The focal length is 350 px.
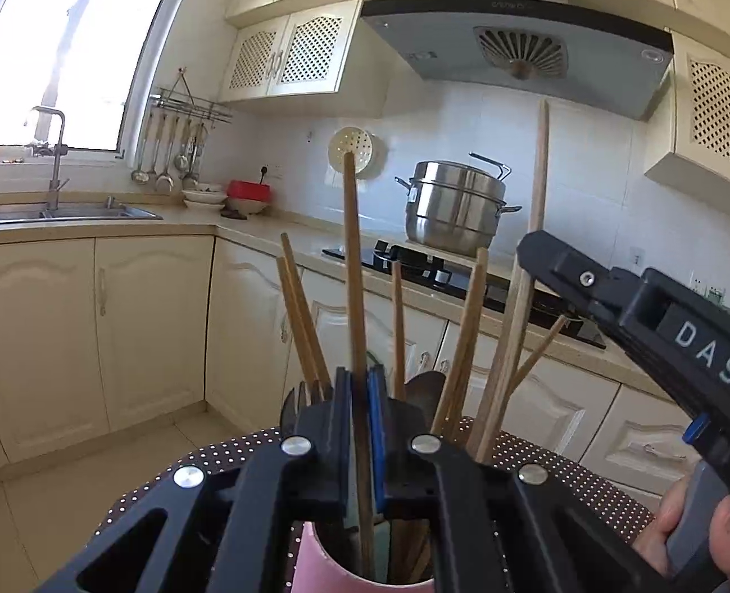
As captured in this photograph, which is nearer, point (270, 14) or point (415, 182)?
point (415, 182)

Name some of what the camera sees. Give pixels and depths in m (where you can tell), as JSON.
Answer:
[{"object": "sink", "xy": [43, 212]}, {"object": "dotted brown cloth", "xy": [571, 482]}, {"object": "upright wooden chopstick", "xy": [352, 274], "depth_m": 0.148}, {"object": "tall chopstick", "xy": [540, 167]}]

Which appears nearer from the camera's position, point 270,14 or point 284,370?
point 284,370

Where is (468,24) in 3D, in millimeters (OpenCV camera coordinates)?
(298, -763, 720)

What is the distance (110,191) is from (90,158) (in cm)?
18.8

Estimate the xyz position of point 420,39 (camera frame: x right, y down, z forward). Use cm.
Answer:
(18.7, -83.3, 88.7)

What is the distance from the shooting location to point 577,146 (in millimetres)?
979

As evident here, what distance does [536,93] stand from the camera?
1.018 meters

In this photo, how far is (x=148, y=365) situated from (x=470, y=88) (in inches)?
61.76

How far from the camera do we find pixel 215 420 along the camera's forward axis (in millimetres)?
1241

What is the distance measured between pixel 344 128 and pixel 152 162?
0.888 metres

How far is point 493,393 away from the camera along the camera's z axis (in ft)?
0.465

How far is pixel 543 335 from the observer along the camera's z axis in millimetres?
629

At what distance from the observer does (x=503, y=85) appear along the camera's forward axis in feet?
3.503

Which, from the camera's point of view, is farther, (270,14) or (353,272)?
(270,14)

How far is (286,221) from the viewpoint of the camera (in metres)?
1.618

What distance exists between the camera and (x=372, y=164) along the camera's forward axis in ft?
4.577

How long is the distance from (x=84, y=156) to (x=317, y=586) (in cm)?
161.5
